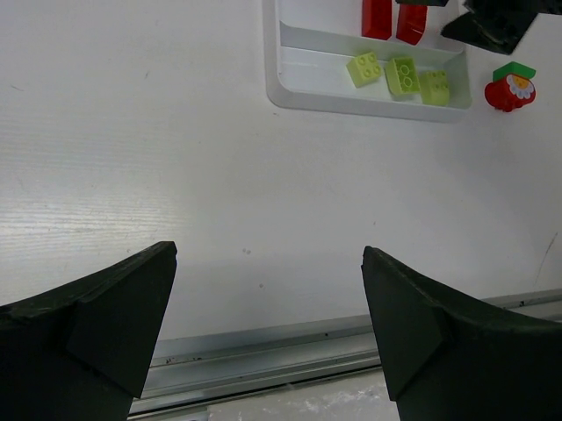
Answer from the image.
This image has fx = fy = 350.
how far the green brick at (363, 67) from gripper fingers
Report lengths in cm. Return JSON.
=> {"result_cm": 34.8}
